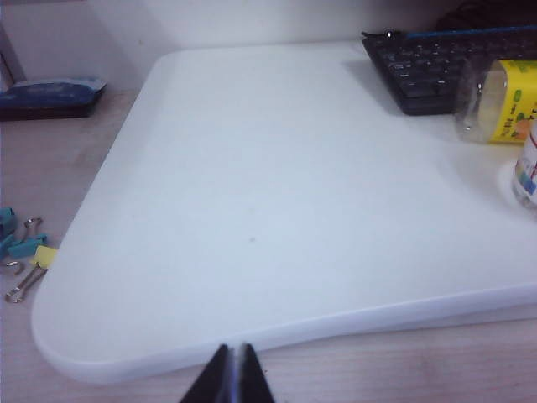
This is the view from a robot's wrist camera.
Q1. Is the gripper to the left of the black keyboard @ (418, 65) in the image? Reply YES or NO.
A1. YES.

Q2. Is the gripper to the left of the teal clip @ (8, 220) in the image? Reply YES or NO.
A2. NO.

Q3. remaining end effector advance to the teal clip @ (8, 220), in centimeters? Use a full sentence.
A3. In the gripper's forward direction, the gap from the tips to the teal clip @ (8, 220) measures 21.6 centimeters.

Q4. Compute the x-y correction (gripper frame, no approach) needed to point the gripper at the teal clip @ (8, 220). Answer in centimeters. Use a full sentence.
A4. The in-plane displacement from the gripper axis to the teal clip @ (8, 220) amounts to 22.4 centimeters left and 9.5 centimeters down.

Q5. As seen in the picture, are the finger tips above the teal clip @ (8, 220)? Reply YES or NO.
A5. NO.

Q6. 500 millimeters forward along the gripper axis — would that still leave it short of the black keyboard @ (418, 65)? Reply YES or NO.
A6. NO.

